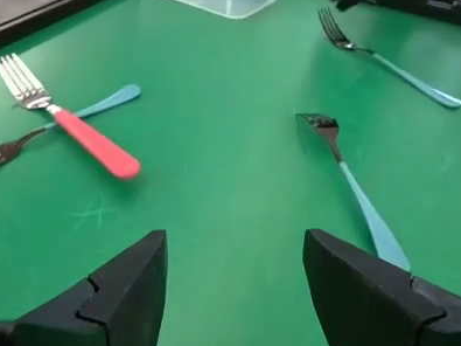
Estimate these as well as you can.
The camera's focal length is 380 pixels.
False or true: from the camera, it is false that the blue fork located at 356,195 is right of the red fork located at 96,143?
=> false
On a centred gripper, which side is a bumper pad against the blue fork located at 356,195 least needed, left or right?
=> left
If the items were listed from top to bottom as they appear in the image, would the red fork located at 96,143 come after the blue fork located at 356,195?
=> no
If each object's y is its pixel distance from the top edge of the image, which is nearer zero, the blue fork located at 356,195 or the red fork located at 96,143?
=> the red fork
